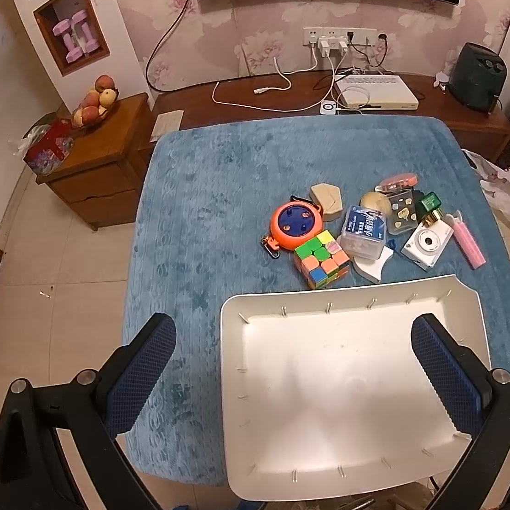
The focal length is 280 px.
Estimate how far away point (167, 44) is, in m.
0.931
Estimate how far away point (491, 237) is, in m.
0.417
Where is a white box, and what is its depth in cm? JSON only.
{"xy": [375, 92], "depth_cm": 100.8}
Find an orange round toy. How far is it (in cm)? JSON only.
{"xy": [296, 226], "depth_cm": 40.4}
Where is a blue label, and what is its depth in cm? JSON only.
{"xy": [362, 233], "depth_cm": 36.1}
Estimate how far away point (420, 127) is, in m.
0.544
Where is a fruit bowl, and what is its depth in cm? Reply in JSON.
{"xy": [95, 105], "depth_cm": 83.3}
